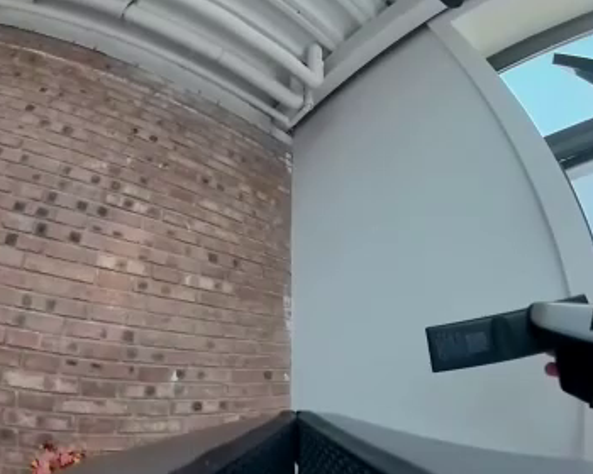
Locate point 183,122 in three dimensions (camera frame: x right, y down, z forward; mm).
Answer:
(-553, -588, 1209)

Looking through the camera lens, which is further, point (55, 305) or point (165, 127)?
point (165, 127)

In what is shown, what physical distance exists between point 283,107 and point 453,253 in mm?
1236

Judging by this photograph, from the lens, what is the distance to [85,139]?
2.771 ft

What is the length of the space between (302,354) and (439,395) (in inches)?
24.06

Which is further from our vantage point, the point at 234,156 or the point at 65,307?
the point at 234,156

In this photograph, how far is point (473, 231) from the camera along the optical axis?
28.54 inches

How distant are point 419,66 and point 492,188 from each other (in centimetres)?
79.2

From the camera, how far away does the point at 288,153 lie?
1.685 m

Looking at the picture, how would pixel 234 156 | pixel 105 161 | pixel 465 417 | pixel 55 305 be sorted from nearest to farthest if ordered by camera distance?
1. pixel 465 417
2. pixel 55 305
3. pixel 105 161
4. pixel 234 156

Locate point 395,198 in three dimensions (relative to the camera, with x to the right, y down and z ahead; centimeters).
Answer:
(39.0, -15.8, 99.3)

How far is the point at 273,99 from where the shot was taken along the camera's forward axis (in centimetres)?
145.3

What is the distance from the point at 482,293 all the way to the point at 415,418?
433 mm

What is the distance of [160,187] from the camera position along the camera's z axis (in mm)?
996

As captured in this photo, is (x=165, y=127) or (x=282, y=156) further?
(x=282, y=156)

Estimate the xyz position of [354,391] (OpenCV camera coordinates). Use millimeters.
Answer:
(218, 557, 808)

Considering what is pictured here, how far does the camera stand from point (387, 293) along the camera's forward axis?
2.865ft

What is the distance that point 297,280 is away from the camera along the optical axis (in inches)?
49.45

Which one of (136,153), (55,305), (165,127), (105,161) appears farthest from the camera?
(165,127)

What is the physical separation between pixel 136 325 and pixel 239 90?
127.1 cm

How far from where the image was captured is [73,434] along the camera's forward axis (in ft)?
1.521

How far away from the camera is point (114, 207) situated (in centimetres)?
84.0

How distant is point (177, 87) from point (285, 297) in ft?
4.169
